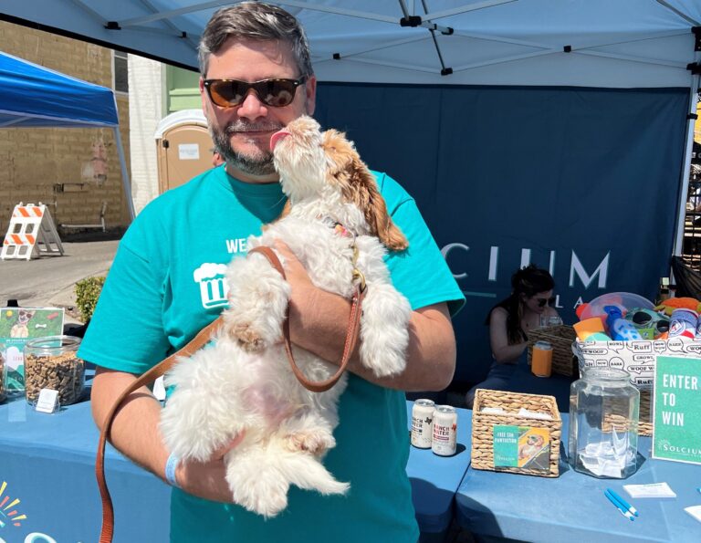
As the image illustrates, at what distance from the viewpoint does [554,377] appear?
3629mm

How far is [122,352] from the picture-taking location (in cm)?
131

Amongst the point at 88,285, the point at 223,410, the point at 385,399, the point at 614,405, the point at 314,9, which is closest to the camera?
the point at 223,410

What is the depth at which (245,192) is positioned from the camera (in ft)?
4.73

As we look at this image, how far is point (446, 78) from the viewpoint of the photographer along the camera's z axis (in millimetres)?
5734

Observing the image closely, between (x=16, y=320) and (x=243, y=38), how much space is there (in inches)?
100

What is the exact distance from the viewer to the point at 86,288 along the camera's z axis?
5.27 metres

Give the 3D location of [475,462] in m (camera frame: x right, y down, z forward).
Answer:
(0.51, 0.78, 2.31)

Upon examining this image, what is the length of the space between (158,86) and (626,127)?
11.6 m

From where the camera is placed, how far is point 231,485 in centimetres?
114

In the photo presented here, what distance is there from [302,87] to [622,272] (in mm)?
5052

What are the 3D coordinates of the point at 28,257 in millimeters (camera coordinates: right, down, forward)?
(-7173, -305, 12664)

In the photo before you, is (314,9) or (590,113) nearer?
(314,9)

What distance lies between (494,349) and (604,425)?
257cm

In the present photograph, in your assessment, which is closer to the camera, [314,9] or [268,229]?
[268,229]

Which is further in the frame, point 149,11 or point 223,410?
point 149,11

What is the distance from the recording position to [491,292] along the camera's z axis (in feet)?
19.4

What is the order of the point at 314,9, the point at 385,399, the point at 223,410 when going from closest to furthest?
the point at 223,410 < the point at 385,399 < the point at 314,9

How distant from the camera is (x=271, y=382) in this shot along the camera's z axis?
46.7 inches

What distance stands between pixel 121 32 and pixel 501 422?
4.09 metres

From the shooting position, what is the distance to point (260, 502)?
1.11 metres

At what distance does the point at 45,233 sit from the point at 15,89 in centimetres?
985

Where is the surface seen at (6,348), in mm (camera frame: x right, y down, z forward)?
(-1856, 414, 3068)
